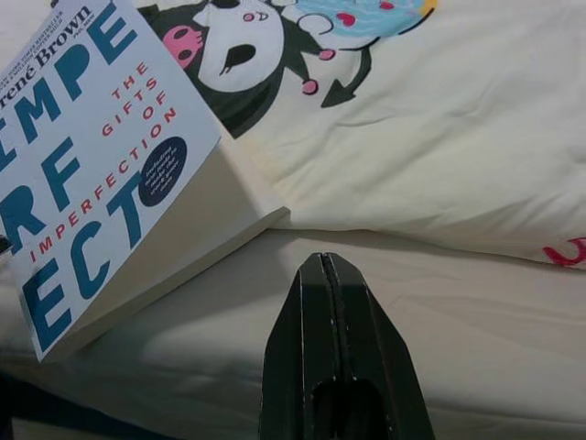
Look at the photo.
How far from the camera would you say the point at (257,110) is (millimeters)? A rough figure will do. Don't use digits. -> Two hundred thirty-six millimetres.
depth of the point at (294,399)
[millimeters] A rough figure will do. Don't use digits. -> Sixty-four millimetres.
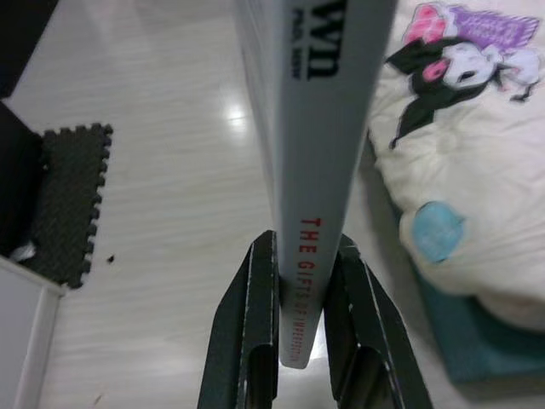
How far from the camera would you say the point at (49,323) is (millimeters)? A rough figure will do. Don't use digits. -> Eight hundred forty-six millimetres.
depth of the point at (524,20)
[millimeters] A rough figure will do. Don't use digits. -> Five hundred twenty-three millimetres.
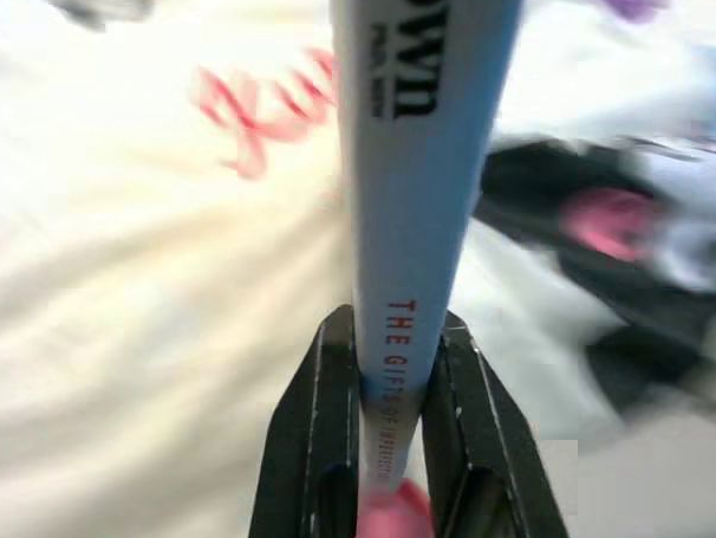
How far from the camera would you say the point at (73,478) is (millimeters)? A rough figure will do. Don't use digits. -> One hundred fifty-five millimetres.
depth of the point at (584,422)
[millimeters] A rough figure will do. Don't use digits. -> One hundred ninety-two millimetres.
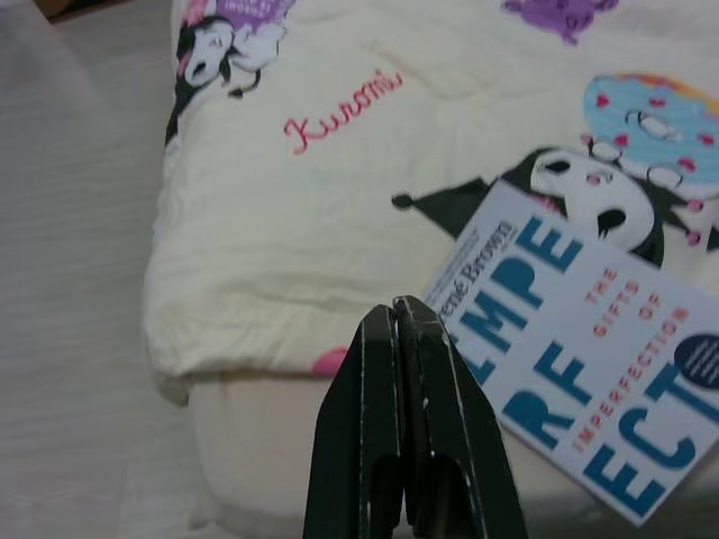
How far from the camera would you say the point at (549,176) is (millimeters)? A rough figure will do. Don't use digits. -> Three hundred seventy-nine millimetres.
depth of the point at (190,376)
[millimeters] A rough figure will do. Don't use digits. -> Three hundred sixty-two millimetres.
